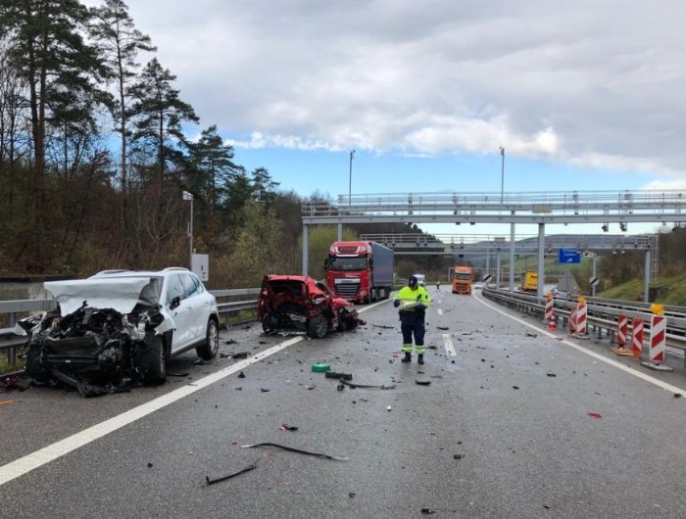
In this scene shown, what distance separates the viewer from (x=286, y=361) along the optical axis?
10.3 meters

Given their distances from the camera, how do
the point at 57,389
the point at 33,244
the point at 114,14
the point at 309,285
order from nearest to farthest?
the point at 57,389
the point at 309,285
the point at 33,244
the point at 114,14

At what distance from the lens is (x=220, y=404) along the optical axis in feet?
22.5

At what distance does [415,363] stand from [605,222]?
3158 cm

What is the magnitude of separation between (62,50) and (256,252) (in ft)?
49.4

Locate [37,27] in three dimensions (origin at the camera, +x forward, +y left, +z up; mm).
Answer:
(23469, 13021, 9886)

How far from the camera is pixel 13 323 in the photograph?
8.88 metres

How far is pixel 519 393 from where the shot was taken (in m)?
7.87

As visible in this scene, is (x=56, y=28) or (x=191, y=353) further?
(x=56, y=28)

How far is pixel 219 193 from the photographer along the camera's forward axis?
197ft

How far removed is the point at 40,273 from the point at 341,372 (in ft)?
65.9

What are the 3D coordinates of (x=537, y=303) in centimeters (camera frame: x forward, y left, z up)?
(2617, -925, -207)

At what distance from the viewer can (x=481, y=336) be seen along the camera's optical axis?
15836mm

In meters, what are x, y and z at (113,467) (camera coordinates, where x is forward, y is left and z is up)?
(4.59, 1.92, -1.74)

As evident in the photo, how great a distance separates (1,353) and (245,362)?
418 cm

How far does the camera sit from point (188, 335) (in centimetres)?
930

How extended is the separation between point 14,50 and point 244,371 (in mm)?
21335

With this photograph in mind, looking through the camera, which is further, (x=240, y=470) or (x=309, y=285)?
(x=309, y=285)

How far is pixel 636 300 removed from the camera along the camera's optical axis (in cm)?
5538

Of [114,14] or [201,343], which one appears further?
[114,14]

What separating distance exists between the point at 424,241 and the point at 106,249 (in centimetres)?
4181

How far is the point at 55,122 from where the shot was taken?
82.4 feet

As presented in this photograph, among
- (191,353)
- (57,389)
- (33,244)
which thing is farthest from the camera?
(33,244)
